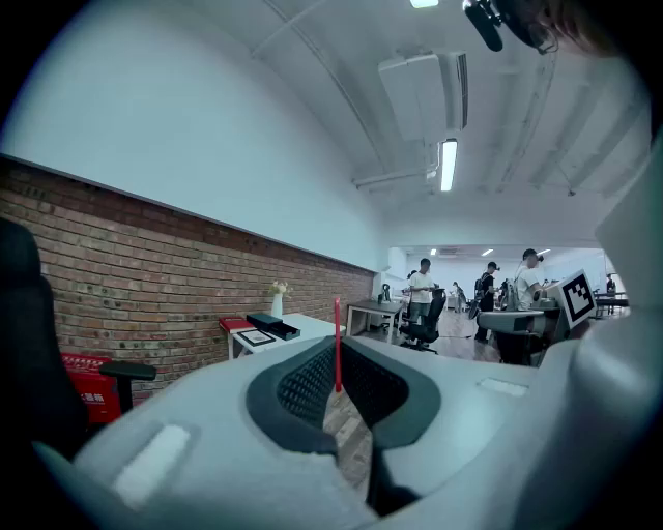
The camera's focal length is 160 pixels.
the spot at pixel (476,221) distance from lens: 259 centimeters.
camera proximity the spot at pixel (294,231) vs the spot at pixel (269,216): The spot at pixel (269,216).
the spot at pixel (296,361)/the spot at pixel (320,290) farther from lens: The spot at pixel (320,290).
